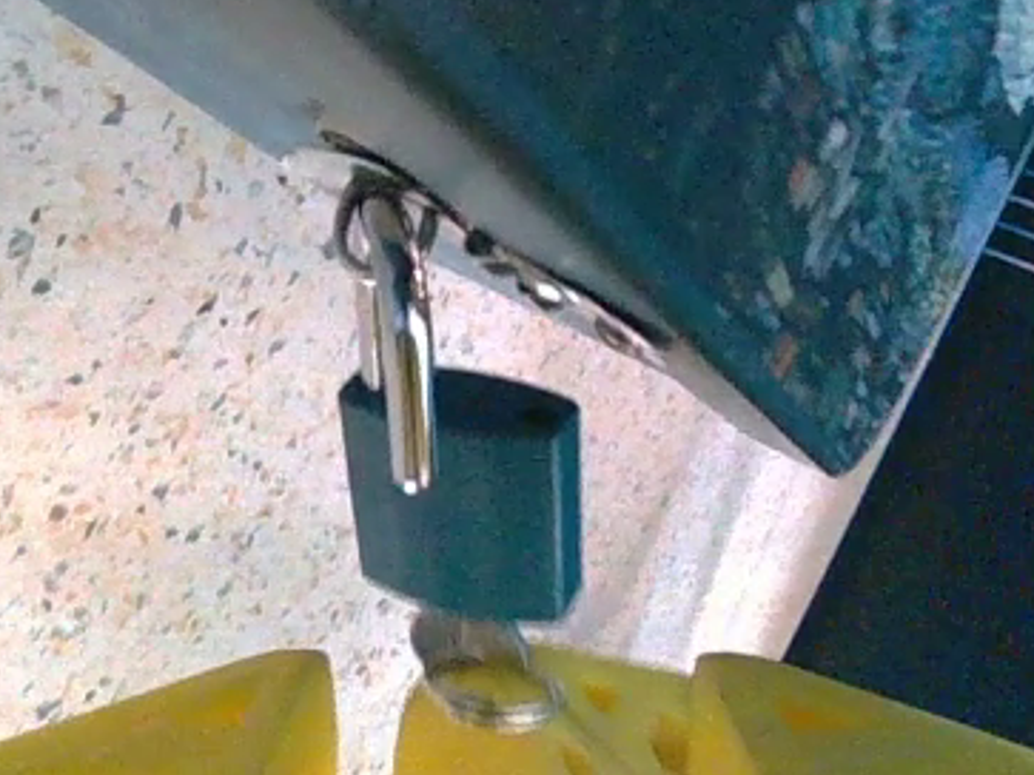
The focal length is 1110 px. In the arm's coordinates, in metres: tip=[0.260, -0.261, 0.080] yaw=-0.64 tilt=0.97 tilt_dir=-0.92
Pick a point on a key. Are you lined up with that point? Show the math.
Key: pixel (491, 685)
Spot straight below the gripper: (9, 370)
Gap right in the picture ≈ 0.013 m
Gap up in the picture ≈ -0.025 m
Picture right, in the arm's axes = (cos(yaw), sin(yaw)) = (cos(-0.64), sin(-0.64)) = (0.802, -0.597)
Picture up, in the arm's axes = (-sin(yaw), cos(yaw)) = (0.597, 0.802)
Move = gap right · picture right + gap up · picture up = 0.013 · (0.802, -0.597) + (-0.025) · (0.597, 0.802) = (-0.004, -0.028) m
Goal = tip + move = (0.260, -0.261) + (-0.004, -0.028) = (0.256, -0.289) m
Distance to move = √((-0.004)² + (-0.028)²) = 0.028 m
Lined up (within 0.02 m)? 0.028 ≥ 0.02, so no
